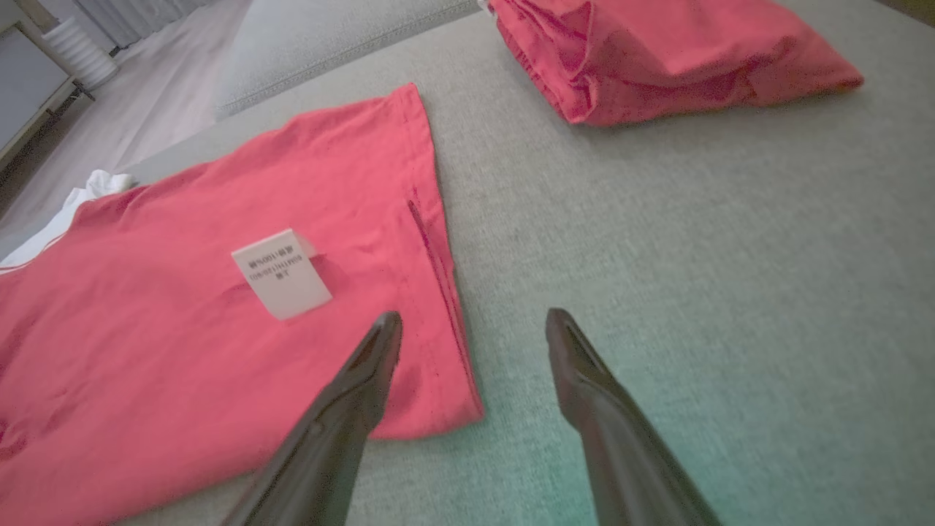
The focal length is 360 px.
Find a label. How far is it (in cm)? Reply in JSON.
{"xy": [281, 273], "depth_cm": 14.8}
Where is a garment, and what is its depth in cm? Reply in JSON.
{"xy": [182, 291], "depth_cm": 19.3}
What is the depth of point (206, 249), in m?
0.207
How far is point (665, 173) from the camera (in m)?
0.163
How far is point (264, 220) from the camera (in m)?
0.209
